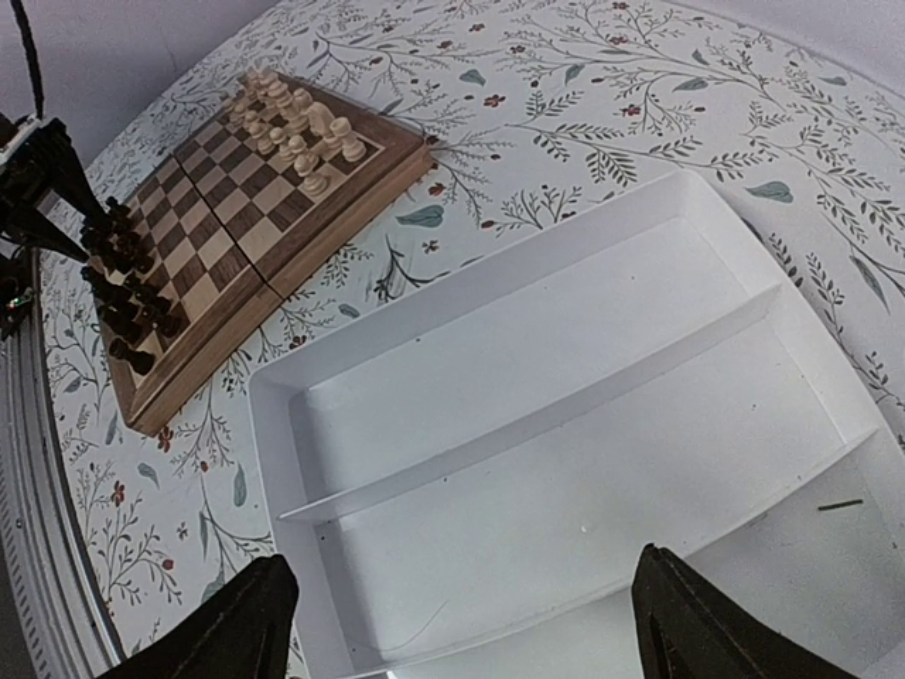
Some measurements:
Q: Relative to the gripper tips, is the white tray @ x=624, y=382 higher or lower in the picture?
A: higher
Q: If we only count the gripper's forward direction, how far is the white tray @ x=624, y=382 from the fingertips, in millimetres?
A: roughly 119 mm
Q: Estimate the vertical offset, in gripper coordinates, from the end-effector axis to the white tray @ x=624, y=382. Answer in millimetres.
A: 21 mm down
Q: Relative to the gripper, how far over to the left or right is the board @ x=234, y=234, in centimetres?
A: 16.1 cm to the left
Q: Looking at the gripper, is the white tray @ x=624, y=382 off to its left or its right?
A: right
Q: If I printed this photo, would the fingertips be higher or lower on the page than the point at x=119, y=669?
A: higher
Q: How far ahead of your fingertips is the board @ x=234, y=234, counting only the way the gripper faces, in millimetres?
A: roughly 262 mm
